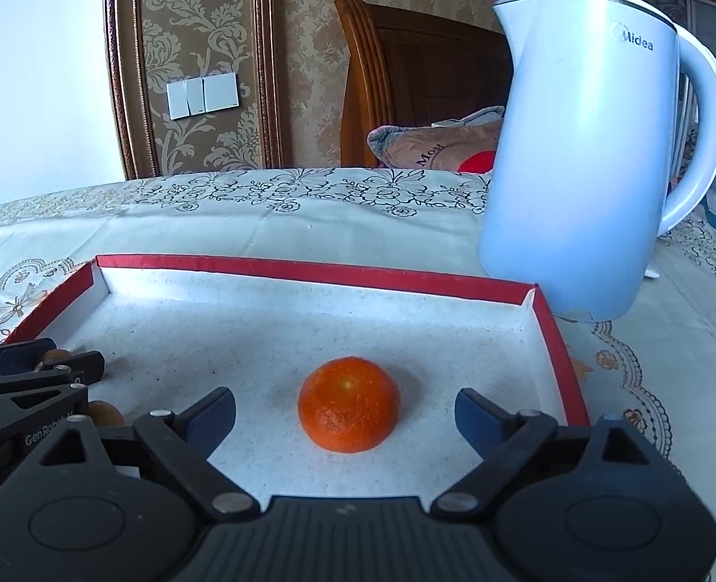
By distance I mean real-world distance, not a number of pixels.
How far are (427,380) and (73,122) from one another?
0.908 m

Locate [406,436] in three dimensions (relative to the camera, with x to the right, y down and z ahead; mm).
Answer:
(23, 67, 169)

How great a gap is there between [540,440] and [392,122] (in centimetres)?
110.2

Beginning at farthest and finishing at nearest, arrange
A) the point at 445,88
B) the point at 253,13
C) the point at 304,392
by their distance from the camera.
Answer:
the point at 445,88 > the point at 253,13 > the point at 304,392

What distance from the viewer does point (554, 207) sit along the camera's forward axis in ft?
0.753

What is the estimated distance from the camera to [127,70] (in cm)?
61.7

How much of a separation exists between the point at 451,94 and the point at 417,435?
129.5 cm

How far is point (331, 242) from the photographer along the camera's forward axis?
1.073ft

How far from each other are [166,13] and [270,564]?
0.958 meters

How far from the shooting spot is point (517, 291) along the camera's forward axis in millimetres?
217

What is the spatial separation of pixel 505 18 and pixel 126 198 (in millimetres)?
498

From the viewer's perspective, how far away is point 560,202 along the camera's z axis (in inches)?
8.87

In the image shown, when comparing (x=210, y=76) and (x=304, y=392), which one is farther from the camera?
(x=210, y=76)

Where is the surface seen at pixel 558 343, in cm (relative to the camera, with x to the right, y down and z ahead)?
(10.3, 2.6, 17.6)

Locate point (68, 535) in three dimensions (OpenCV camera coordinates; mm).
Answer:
(-43, 37, 36)

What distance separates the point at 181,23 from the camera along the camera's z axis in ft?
2.103

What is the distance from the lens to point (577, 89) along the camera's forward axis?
7.40 inches

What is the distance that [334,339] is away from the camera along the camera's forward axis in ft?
0.726

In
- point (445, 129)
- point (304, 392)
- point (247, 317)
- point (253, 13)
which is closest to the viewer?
point (304, 392)

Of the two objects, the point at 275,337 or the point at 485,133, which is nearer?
the point at 275,337

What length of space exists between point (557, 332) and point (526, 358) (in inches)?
1.28

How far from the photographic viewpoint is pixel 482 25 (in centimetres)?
129.8

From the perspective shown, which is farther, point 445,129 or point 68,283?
point 445,129
